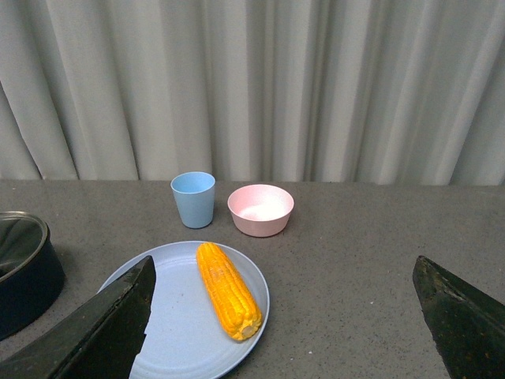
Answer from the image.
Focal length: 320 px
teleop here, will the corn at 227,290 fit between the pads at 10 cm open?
Yes
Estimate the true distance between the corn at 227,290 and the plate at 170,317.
9 cm
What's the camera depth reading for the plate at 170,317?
41 cm
